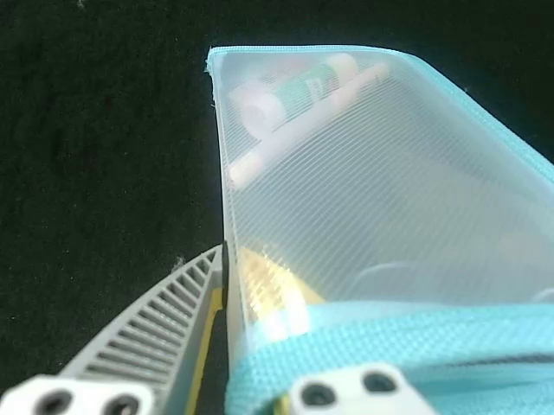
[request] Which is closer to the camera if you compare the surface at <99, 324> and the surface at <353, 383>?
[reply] The surface at <353, 383>, I think.
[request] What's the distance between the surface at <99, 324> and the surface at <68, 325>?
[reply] Around 17 millimeters, point to point.
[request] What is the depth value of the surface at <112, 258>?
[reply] Estimated at 230 millimeters.
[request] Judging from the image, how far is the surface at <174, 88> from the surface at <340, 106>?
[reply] Roughly 104 millimeters in a straight line.
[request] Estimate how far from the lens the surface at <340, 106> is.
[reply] Close to 235 millimeters.
